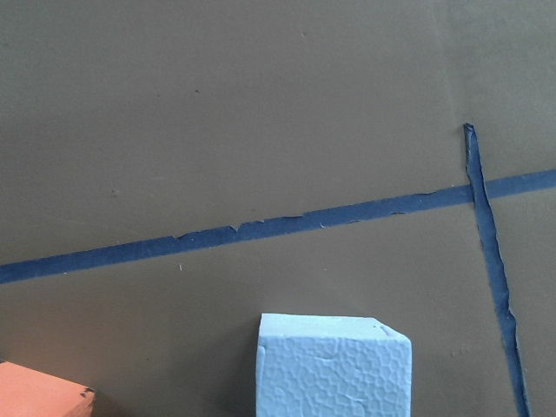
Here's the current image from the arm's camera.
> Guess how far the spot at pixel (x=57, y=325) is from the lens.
0.212m
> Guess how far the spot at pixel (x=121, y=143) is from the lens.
0.221m
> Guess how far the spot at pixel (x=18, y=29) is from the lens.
0.225m
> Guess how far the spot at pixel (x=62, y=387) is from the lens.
0.201m
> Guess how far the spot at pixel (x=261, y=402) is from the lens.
0.155m
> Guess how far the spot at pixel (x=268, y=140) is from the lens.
0.222m
